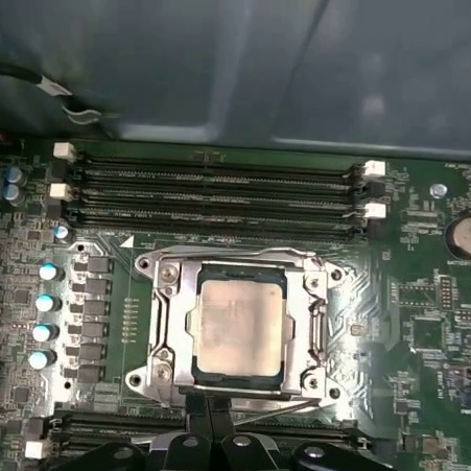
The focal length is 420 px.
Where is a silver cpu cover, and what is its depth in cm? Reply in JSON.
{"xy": [239, 321], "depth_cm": 19.1}
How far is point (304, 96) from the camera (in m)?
0.166
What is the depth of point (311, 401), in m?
0.191
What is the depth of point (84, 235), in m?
0.205
